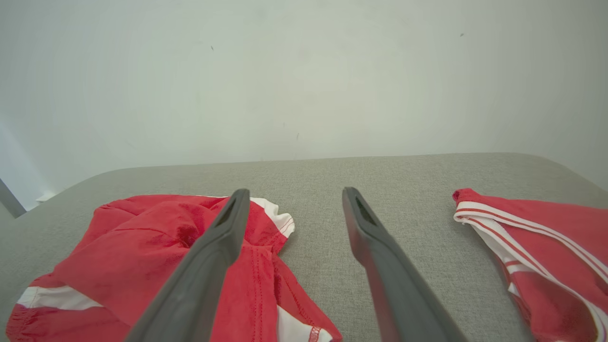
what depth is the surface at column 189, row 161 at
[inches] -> 30 in
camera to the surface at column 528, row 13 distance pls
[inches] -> 17 in
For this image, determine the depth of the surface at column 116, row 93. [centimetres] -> 68 cm
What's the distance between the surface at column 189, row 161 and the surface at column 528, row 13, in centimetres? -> 92 cm
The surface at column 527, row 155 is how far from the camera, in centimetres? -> 41 cm
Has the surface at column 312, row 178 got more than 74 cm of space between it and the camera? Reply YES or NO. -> NO
